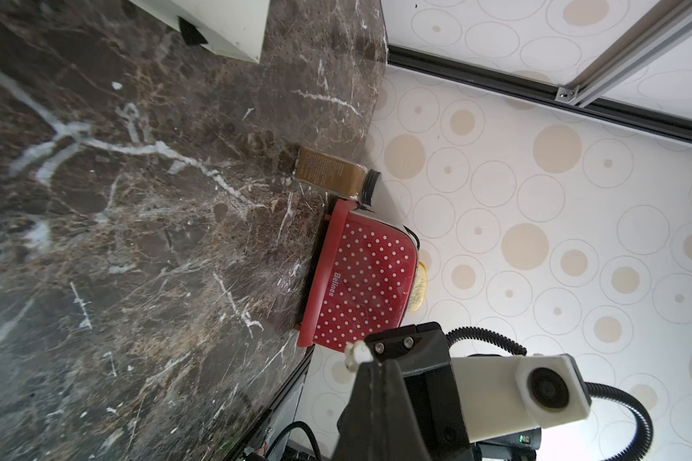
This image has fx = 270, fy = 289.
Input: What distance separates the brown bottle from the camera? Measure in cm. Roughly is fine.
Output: 33 cm
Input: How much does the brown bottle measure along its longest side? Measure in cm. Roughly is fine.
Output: 10 cm
